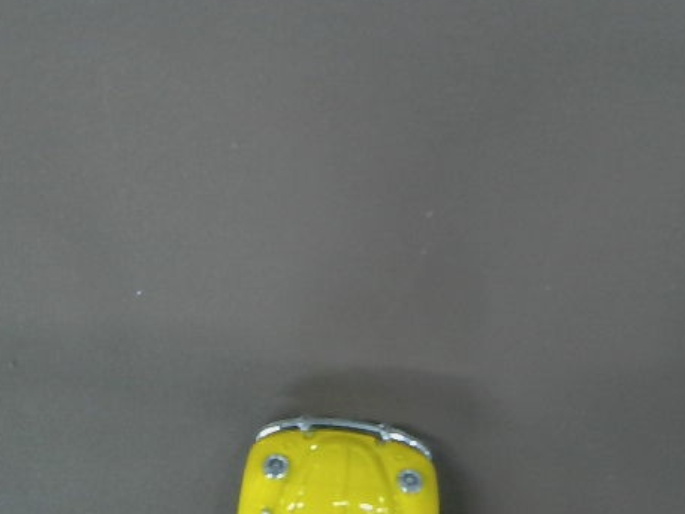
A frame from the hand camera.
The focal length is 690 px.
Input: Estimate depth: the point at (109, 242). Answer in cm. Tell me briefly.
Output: Measured from the camera, the point at (109, 242) is 17.0 centimeters away.
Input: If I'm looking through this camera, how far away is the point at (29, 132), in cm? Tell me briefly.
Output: Along the camera's viewing axis, the point at (29, 132) is 16.3 centimeters out.
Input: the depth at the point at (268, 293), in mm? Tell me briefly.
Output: The point at (268, 293) is at a depth of 175 millimeters.
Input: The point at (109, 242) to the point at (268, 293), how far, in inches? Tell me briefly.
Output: The distance of the point at (109, 242) from the point at (268, 293) is about 1.6 inches.
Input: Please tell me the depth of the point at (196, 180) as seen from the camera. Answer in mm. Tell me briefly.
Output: The point at (196, 180) lies at roughly 167 millimeters from the camera.
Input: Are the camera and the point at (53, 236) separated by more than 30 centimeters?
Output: No.
